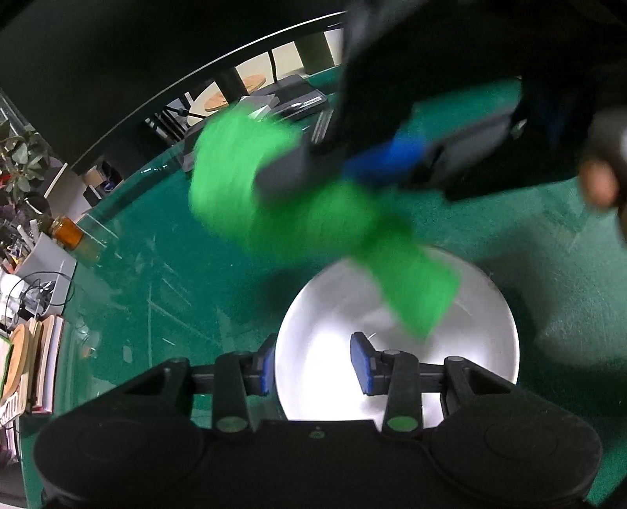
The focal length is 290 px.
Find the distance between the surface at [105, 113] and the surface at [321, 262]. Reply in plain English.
36.2cm or so.
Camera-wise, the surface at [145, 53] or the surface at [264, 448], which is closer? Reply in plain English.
Pretty sure it's the surface at [264, 448].
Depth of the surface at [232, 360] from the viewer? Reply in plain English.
About 9.7cm.
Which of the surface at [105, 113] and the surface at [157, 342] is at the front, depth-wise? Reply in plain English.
It's the surface at [157, 342].
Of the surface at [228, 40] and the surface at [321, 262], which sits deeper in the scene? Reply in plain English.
The surface at [228, 40], by depth.
